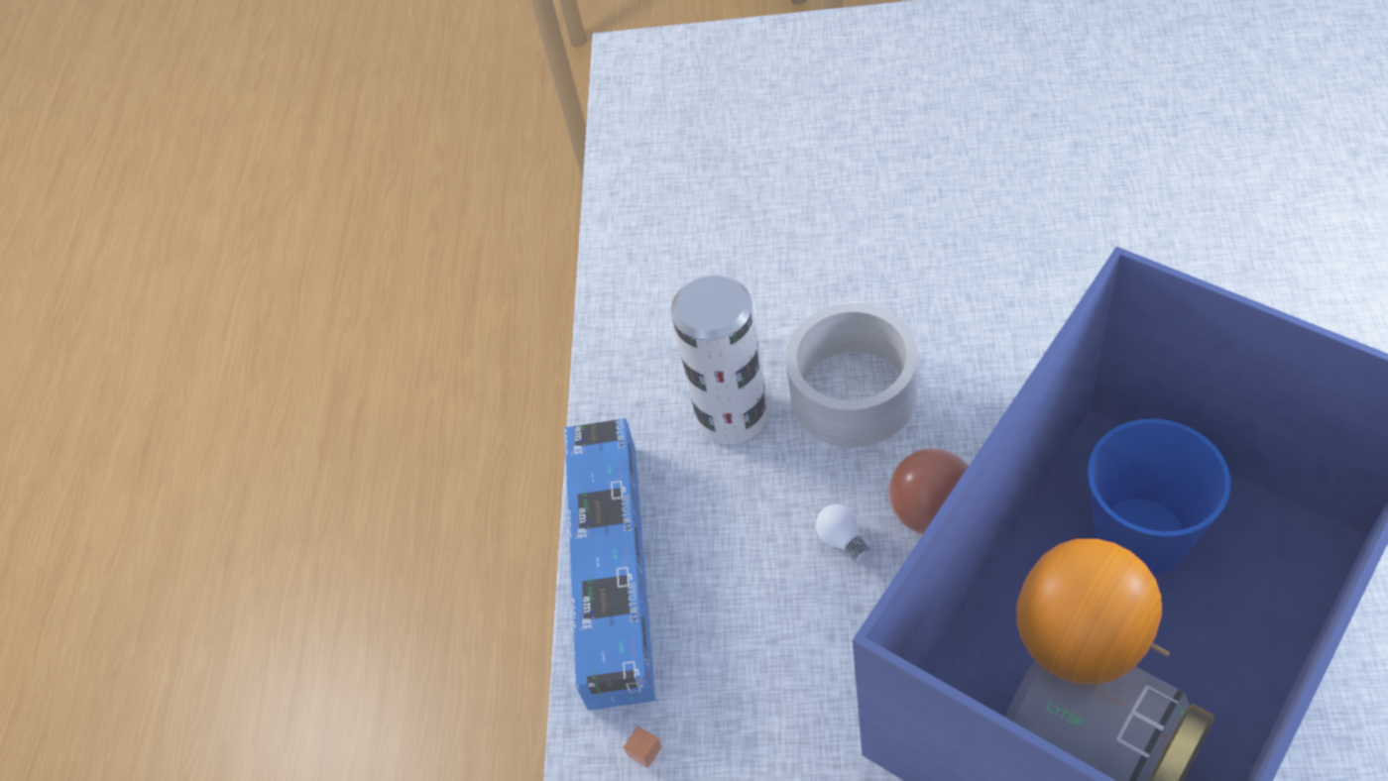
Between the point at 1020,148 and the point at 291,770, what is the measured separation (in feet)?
3.677

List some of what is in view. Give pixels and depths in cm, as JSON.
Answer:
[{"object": "can", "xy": [721, 358], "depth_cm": 87.8}]

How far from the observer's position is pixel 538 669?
65.09 inches

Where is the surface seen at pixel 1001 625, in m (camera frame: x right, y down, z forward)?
(0.196, 0.150, 0.861)

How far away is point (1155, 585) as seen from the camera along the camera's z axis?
71.7 centimetres

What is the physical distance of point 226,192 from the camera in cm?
220.5

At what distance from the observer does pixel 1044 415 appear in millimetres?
825

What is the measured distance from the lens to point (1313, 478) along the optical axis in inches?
33.62

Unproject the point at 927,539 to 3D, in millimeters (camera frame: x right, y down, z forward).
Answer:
(124, 79, 716)

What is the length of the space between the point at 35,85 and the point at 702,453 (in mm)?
1973

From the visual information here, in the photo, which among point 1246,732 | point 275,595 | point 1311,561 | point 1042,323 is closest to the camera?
point 1246,732

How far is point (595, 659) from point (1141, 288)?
404mm

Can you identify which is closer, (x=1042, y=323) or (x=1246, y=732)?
(x=1246, y=732)

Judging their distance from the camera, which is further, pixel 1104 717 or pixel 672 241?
pixel 672 241

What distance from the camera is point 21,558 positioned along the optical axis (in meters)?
1.847

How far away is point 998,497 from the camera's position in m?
0.816

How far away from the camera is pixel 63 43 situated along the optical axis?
248.8 centimetres

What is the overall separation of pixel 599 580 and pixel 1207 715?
37.2 centimetres
